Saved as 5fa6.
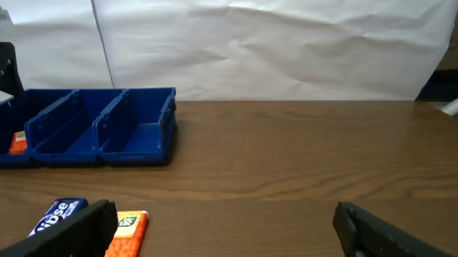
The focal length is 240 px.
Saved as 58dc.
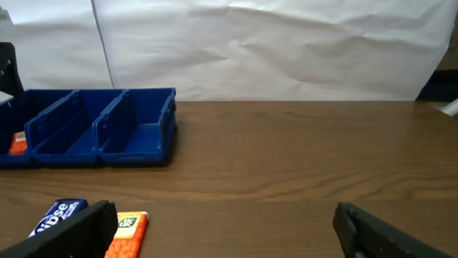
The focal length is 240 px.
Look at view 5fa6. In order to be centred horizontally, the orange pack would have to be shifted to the right.
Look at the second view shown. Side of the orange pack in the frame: left.
